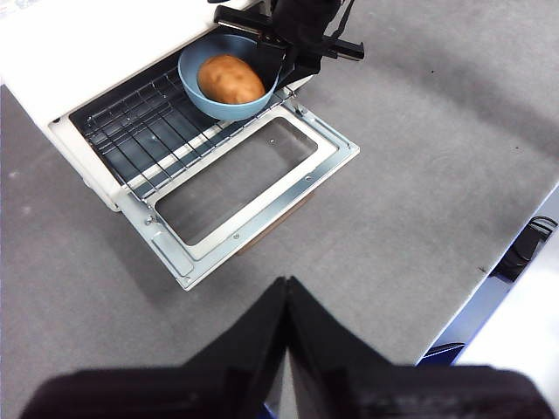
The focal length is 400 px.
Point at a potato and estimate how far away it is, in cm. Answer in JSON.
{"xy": [228, 80], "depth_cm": 47.6}
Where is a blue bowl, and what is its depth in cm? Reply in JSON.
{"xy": [212, 45], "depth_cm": 50.0}
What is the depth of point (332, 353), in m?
0.082
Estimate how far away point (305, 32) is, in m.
0.431
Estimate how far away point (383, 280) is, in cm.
49.5
